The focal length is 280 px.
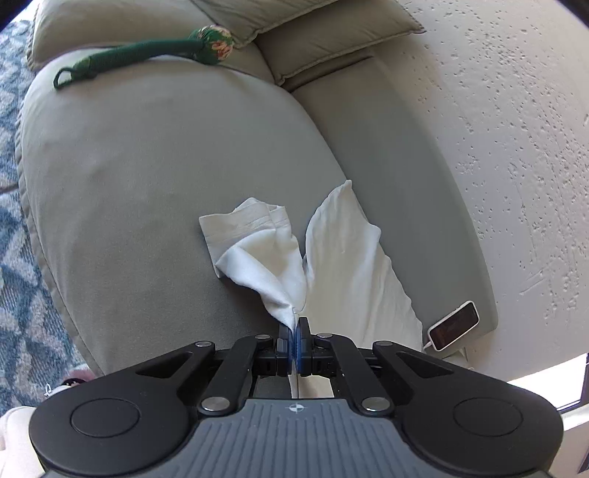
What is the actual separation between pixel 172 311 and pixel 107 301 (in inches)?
1.96

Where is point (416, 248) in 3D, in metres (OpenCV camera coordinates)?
(0.297, -0.025, 0.643)

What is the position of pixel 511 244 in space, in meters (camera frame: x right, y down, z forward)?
(0.645, -0.040, 0.638)

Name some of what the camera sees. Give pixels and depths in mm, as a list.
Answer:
- grey couch [154,176]: 199 mm

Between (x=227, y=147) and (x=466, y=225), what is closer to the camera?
(x=227, y=147)

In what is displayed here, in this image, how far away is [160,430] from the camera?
4.5 centimetres

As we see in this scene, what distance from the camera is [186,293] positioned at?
191 millimetres

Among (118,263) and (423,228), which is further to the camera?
(423,228)

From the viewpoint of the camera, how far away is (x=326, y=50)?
53.7cm

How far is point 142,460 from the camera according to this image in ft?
0.118

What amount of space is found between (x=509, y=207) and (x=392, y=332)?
1.751 ft

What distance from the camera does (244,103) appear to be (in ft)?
1.277

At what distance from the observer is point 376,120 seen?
0.612m

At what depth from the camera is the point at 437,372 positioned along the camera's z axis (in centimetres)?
7.3

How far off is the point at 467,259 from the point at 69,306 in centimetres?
78.5

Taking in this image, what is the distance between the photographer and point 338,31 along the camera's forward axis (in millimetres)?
499

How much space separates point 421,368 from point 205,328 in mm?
161

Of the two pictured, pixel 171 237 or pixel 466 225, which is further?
pixel 466 225
